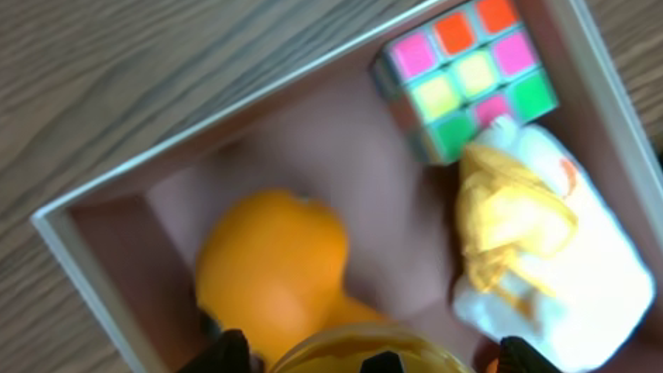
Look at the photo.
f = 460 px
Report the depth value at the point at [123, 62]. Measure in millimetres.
around 234 mm
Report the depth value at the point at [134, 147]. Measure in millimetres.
around 237 mm
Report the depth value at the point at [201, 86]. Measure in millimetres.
around 236 mm
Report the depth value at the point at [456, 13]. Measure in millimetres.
around 181 mm
